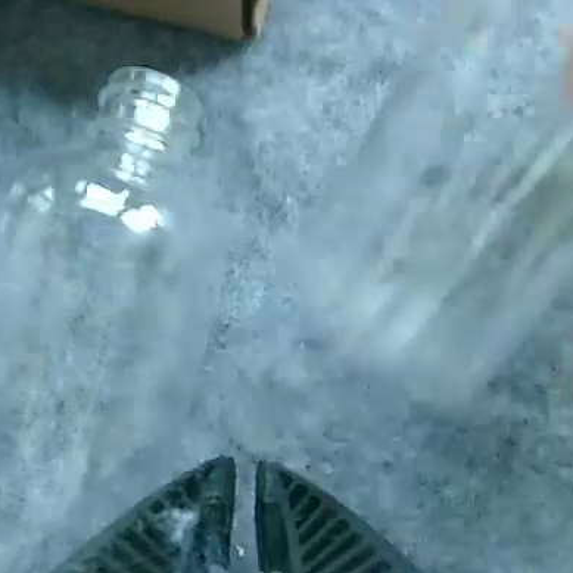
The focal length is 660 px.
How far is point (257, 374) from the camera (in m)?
0.137
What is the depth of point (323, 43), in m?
0.147
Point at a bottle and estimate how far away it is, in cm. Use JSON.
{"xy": [483, 187], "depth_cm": 14.5}
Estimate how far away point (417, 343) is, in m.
0.140
